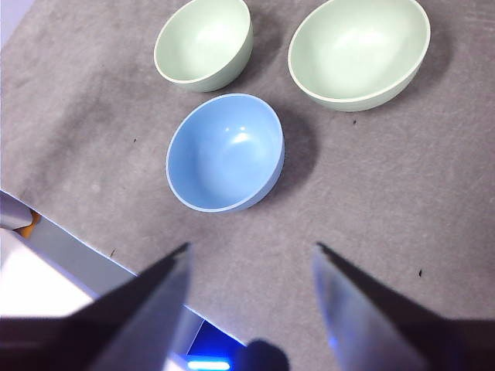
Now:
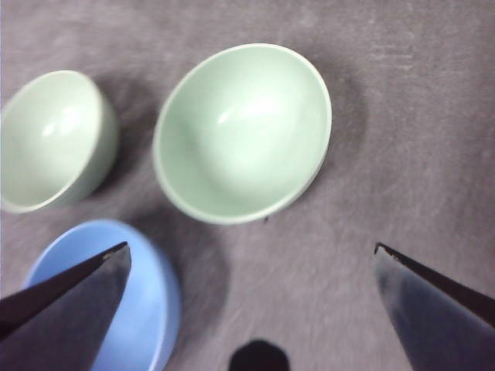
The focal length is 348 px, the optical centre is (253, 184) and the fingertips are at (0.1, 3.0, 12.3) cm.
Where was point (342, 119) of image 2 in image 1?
[431, 59]
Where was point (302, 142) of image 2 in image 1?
[397, 69]
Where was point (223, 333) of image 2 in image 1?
[306, 189]
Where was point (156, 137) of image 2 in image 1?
[290, 46]
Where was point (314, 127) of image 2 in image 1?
[409, 58]
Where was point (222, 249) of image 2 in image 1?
[315, 138]
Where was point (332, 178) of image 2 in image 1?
[414, 99]
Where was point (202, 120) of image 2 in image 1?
[322, 43]
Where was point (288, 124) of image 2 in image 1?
[388, 57]
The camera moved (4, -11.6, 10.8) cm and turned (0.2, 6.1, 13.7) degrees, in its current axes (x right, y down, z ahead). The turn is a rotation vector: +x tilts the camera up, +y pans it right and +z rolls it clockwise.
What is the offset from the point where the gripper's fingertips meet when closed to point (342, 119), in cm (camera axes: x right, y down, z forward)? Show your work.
In image 1: (431, 59)
Lens distortion: small
Without the rotation = (431, 59) rotated by (-0.2, -6.1, -13.7) degrees = (354, 33)
Shift in y = 33 - 119 = -86 px
Pixels from centre = 33 - 184 = -151 px
Depth = (focal length * move down - pixels from centre * move ahead) / shift = (348 * (-11.6) - (-151) * 10.8) / (-86) = (-4036.8 - (-1630.8)) / (-86) = -2406 / (-86) = 28.0 cm
Right of the camera = (x - centre x) * depth / focal length = (342 - 253) * 28.0 / 348 = 7.2 cm
Down from the camera = (y - centre y) * depth / focal length = (119 - 184) * 28.0 / 348 = -5.2 cm
From the fingertips = (right, down, depth) - fingertips = (7.2, -5.2, 28.0) - (0.1, 3.0, 12.3) = (7.1, -8.2, 15.7) cm
Is that point where the fingertips would close? no
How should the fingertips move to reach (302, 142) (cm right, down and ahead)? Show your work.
In image 1: (397, 69)
Lens distortion: small
Without the rotation = (397, 69) rotated by (-0.2, -6.1, -13.7) degrees = (326, 49)
Shift in y = 49 - 142 = -93 px
Pixels from centre = 49 - 184 = -135 px
Depth = (focal length * move down - pixels from centre * move ahead) / shift = (348 * (-11.6) - (-135) * 10.8) / (-93) = (-4036.8 - (-1458)) / (-93) = -2578.8 / (-93) = 27.7 cm
Right of the camera = (x - centre x) * depth / focal length = (302 - 253) * 27.7 / 348 = 3.9 cm
Down from the camera = (y - centre y) * depth / focal length = (142 - 184) * 27.7 / 348 = -3.3 cm
From the fingertips = (right, down, depth) - fingertips = (3.9, -3.3, 27.7) - (0.1, 3.0, 12.3) = (3.8, -6.3, 15.4) cm
Is that point where the fingertips would close? no
